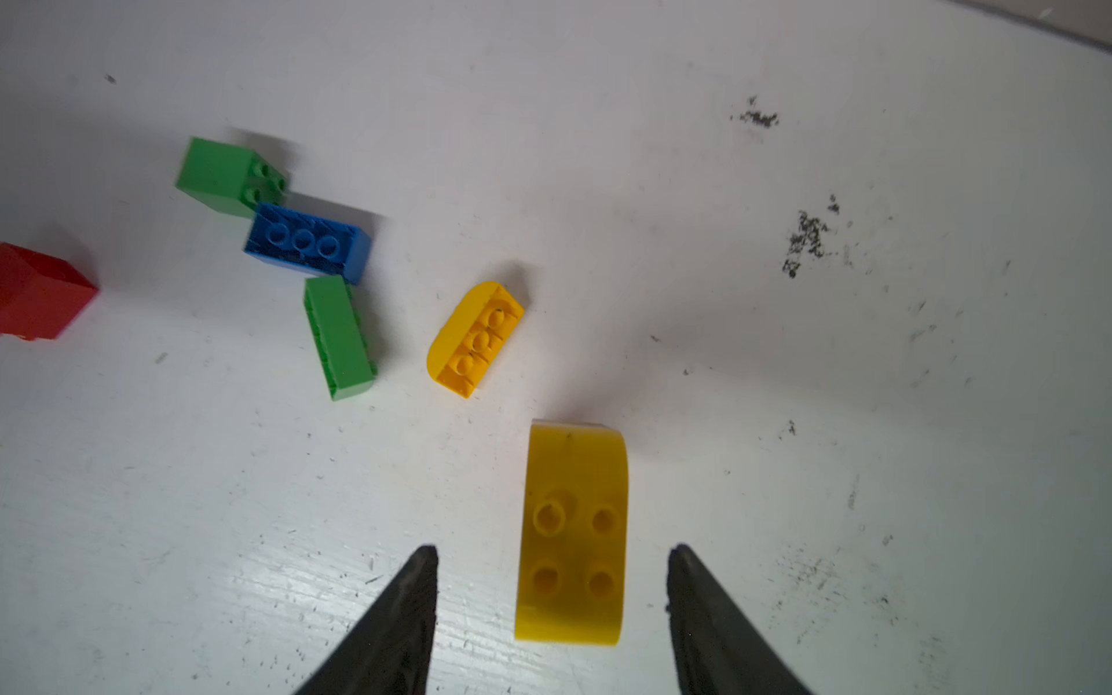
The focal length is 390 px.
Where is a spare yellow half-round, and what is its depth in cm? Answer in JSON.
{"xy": [475, 340], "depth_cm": 23.7}
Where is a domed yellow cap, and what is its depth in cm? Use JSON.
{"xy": [572, 536], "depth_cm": 11.2}
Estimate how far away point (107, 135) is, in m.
0.27
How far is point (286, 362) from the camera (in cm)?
25.0
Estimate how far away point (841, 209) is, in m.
0.28
